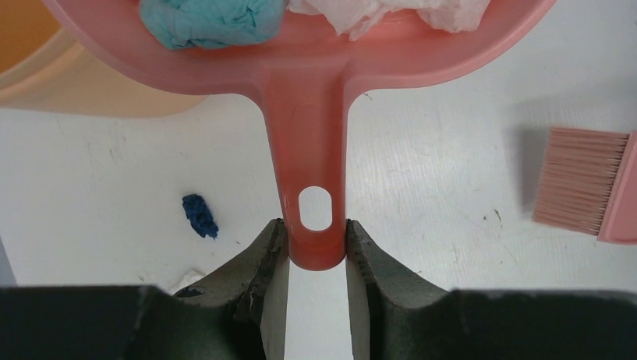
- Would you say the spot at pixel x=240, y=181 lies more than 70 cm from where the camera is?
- No
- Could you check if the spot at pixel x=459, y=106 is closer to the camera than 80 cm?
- Yes
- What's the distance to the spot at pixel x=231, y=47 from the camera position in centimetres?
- Approx. 10.0 cm
